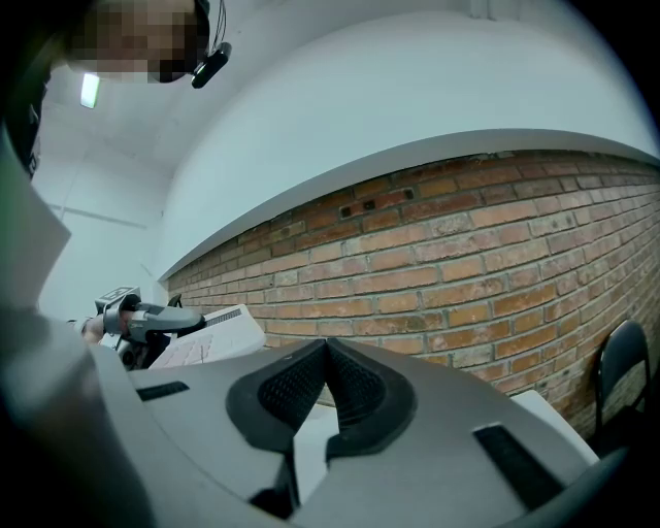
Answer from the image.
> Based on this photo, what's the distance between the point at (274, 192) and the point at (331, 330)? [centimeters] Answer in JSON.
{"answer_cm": 45.0}
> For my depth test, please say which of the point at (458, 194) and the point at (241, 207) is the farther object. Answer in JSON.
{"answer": "point at (241, 207)"}
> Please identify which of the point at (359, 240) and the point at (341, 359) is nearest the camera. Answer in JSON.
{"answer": "point at (341, 359)"}
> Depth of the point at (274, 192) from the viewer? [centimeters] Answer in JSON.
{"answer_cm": 42.3}
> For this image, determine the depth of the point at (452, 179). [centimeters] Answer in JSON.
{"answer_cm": 34.4}
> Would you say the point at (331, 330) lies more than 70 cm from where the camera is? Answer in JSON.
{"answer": false}
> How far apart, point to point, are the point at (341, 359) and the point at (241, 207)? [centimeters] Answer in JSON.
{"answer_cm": 57.1}
